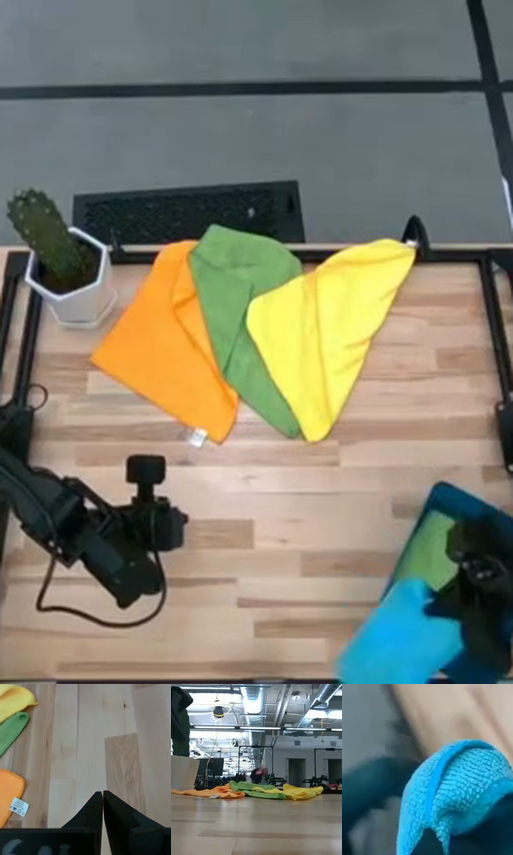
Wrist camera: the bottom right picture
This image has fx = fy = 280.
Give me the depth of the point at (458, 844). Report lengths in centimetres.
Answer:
9 centimetres
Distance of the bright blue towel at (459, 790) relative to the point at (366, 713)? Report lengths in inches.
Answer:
54 inches
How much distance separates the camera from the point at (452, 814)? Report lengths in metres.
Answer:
0.10 metres
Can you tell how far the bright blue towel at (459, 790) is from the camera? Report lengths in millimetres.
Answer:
105 millimetres
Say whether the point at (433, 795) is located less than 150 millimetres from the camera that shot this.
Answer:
yep
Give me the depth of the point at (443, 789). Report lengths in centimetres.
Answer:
11 centimetres
